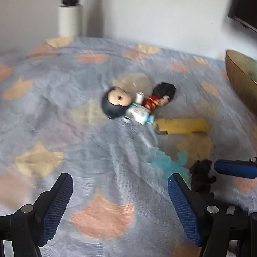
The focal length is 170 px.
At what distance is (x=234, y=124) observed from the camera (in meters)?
0.250

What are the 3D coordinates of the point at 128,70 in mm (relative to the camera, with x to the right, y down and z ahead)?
(1, -107, 294)

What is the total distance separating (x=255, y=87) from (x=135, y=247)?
0.973 ft

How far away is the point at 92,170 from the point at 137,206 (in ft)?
0.187

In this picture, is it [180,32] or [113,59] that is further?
[180,32]

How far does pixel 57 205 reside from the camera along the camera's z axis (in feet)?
0.261

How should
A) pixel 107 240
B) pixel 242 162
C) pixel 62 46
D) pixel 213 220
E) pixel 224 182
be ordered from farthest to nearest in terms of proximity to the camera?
1. pixel 62 46
2. pixel 224 182
3. pixel 242 162
4. pixel 107 240
5. pixel 213 220

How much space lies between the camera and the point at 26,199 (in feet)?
0.417

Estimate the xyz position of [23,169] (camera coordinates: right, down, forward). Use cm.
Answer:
(-11.0, 4.3, 14.6)

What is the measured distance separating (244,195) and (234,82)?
0.226 m

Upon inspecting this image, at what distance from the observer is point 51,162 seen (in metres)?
0.159

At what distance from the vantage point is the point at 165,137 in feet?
0.677

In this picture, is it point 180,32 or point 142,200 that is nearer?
point 142,200

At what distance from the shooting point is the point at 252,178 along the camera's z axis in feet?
0.438

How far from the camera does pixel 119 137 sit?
19.5cm

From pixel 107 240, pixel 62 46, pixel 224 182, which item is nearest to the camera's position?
pixel 107 240

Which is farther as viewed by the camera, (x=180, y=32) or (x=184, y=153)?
(x=180, y=32)

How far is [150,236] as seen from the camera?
0.126m

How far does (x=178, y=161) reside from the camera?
0.184 metres

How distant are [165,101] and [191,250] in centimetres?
19.4

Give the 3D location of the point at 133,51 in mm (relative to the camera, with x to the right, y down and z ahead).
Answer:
(13, -164, 330)

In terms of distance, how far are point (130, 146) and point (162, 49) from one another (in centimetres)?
28.1

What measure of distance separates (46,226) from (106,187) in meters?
0.092
